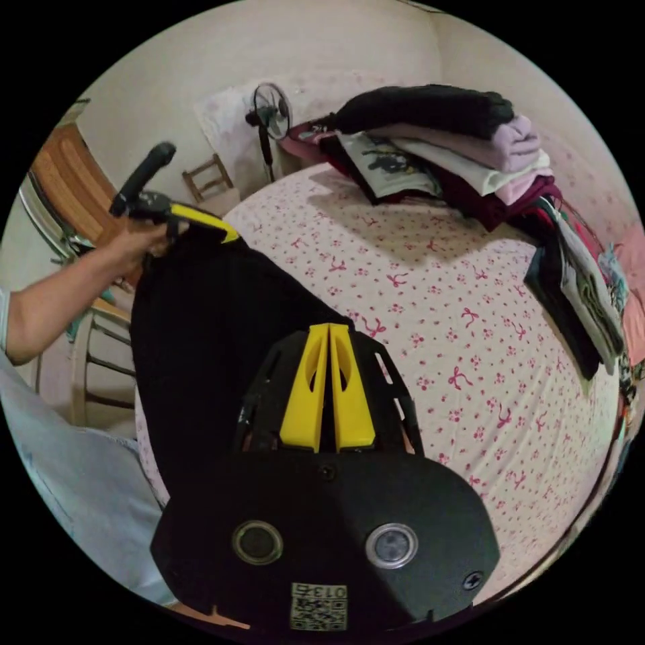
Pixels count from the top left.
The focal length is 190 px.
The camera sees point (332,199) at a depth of 15.3 inches.
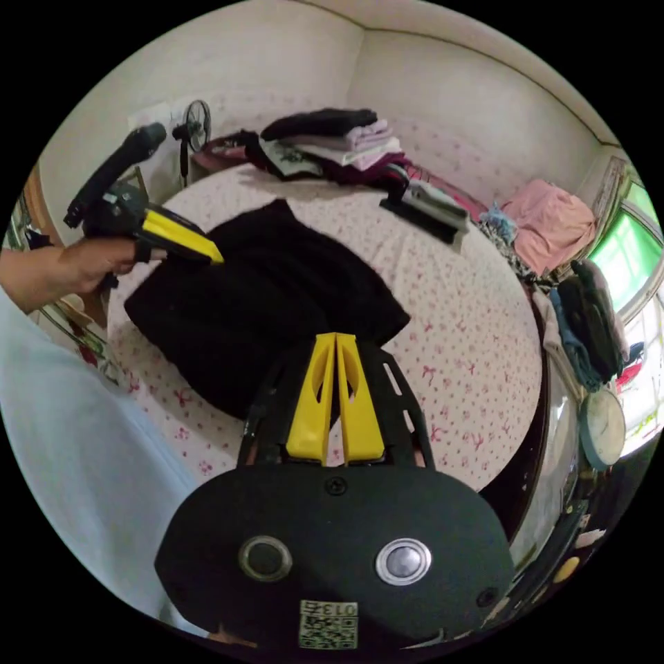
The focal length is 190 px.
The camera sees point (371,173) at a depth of 22.0 inches.
